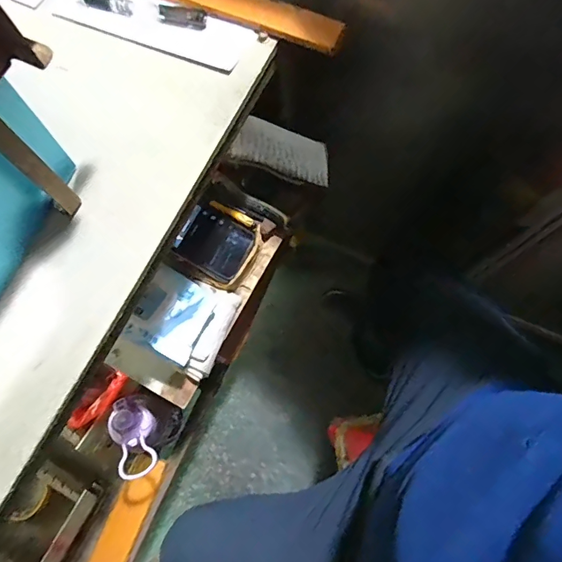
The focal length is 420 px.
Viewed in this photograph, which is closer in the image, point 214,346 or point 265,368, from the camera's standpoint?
point 214,346

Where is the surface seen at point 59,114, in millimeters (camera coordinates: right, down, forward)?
(-214, -161, 406)

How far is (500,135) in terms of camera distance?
1.961 feet

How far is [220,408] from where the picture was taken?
109.9 cm

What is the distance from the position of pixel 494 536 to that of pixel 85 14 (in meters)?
0.57

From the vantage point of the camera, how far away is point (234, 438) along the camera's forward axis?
108.0cm

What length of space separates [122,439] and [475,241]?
65.2 centimetres

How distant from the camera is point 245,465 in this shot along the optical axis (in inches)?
41.74

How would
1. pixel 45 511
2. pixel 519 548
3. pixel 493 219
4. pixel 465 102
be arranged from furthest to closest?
pixel 45 511, pixel 493 219, pixel 465 102, pixel 519 548

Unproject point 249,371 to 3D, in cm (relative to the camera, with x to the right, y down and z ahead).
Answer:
(-8.6, 24.5, 113.5)

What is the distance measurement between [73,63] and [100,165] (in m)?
0.12

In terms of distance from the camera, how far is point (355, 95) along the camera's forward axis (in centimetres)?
71.5

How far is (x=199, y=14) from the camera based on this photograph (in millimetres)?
413

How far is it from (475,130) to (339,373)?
72.8 centimetres

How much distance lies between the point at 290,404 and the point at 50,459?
59.4 cm

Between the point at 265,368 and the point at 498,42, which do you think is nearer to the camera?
the point at 498,42

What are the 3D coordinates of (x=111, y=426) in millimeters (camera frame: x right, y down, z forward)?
(-250, 214, 618)

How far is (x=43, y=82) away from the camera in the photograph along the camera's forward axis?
414mm

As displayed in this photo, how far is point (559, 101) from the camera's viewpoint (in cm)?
50.4

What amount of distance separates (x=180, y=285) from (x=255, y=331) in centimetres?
62.9

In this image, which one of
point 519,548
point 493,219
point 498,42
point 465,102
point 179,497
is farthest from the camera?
point 179,497

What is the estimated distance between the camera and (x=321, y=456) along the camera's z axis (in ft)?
3.60

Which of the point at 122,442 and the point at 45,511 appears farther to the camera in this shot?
the point at 45,511
